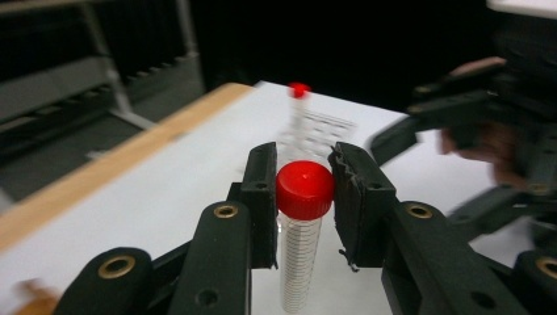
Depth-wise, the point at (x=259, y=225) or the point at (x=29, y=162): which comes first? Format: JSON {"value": "point at (x=259, y=225)"}
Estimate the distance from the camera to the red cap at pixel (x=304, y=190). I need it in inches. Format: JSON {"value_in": 3.5}
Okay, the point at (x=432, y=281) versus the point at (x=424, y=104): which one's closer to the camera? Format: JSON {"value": "point at (x=432, y=281)"}
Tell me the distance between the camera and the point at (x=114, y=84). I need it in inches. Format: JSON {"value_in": 62.7}
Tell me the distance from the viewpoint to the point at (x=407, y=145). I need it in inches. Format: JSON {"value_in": 8.3}
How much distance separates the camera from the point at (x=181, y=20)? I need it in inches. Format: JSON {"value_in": 93.3}
